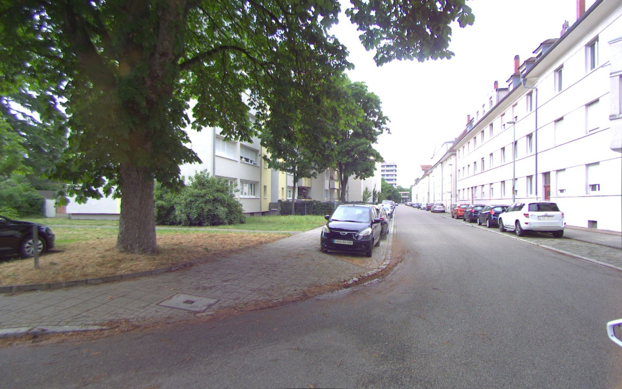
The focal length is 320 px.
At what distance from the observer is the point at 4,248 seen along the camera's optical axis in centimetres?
774

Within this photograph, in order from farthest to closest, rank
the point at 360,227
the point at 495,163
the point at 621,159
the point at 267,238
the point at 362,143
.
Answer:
1. the point at 362,143
2. the point at 495,163
3. the point at 621,159
4. the point at 267,238
5. the point at 360,227

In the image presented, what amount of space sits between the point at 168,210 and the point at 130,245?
1217 cm

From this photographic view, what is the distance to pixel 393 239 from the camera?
13492 mm

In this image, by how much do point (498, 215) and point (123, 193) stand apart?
58.9ft

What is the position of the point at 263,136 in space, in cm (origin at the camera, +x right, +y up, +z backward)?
(-411, 474, -2619)

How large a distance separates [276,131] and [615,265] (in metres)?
8.92

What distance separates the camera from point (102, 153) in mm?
5576

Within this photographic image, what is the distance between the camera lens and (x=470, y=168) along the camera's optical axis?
135 feet

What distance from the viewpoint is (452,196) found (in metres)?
57.9

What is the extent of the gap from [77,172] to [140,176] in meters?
1.42

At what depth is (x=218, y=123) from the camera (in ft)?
38.1

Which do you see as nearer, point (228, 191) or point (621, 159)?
point (621, 159)

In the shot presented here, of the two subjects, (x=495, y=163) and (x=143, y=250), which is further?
(x=495, y=163)

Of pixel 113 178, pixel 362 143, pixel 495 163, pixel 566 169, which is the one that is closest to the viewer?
pixel 113 178

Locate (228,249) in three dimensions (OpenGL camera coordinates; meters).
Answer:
(-2.29, -1.37, -8.61)

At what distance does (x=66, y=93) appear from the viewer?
6.75 meters

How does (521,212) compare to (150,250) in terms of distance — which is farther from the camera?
(521,212)

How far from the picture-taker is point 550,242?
1199 cm

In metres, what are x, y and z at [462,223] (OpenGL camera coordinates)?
(10.47, -1.79, -22.35)

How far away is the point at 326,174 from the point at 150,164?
40749 millimetres

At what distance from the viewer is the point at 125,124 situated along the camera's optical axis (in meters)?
5.74

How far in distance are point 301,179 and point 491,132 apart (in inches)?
851
